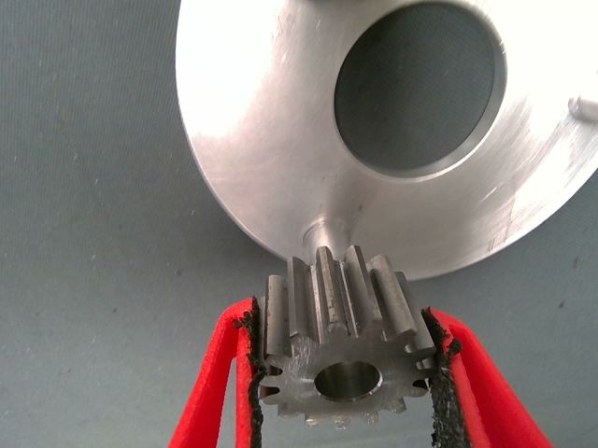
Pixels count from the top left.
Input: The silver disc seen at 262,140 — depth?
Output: 10.4 centimeters
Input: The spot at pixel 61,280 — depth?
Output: 13.6 centimeters
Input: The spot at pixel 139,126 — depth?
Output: 10.8 centimeters
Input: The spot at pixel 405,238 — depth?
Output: 12.4 centimeters
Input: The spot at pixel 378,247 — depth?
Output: 12.5 centimeters
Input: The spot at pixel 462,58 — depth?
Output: 10.1 centimeters
